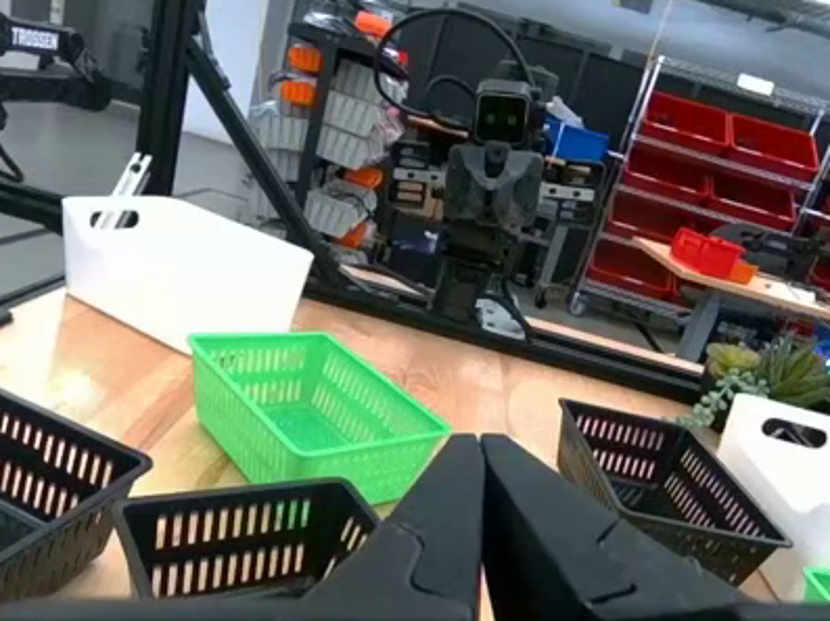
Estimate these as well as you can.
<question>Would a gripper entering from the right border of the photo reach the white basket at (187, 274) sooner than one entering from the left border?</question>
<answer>No.</answer>
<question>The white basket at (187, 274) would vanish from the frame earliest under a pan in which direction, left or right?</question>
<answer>Right.</answer>
